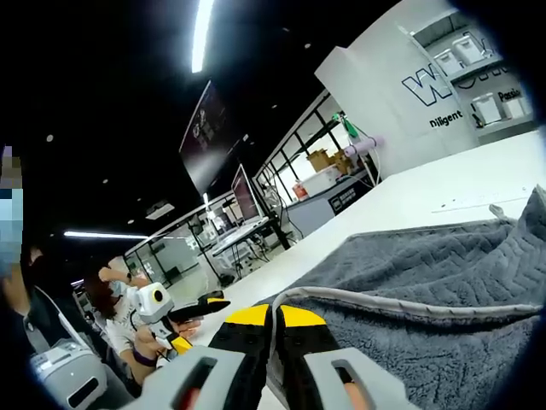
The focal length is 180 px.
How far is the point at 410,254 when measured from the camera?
0.200 m

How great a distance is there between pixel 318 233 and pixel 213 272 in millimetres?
3246

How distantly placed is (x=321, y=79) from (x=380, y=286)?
3.448m

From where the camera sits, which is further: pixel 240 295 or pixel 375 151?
pixel 375 151

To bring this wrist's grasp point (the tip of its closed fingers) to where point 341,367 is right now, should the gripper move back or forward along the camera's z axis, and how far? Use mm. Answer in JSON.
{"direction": "back", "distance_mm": 80}

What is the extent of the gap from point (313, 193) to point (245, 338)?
232.7cm

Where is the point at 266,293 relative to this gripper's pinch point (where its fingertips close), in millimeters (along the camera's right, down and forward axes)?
(-31, 109, 250)

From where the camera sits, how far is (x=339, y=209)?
7.080 feet

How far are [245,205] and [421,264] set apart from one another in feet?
2.685

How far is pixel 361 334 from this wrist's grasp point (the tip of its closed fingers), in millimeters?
98

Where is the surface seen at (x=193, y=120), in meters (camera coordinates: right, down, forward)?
(-0.410, -0.494, 0.727)

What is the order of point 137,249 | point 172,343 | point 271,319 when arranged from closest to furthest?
point 271,319, point 172,343, point 137,249

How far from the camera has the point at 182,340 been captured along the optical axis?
0.195m

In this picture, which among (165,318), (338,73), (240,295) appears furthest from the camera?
(338,73)

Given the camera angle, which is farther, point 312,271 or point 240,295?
point 240,295

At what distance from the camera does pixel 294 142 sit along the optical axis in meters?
4.619

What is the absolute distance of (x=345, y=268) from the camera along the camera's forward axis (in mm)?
276

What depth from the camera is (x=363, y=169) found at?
2.388 meters

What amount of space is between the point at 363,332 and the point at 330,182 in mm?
2160

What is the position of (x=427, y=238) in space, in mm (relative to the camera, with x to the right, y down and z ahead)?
(231, 29, 197)

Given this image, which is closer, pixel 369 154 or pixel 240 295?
pixel 240 295

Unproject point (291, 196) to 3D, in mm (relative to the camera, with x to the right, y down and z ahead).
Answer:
(496, -735, 5489)

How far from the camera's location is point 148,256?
4.507m

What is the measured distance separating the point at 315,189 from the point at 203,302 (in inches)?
84.21

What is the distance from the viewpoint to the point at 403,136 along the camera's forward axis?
191.0 centimetres

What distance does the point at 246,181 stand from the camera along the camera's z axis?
76.1 centimetres

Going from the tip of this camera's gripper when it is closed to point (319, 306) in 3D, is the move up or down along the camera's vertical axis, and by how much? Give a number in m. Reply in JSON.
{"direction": "down", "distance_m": 0.056}
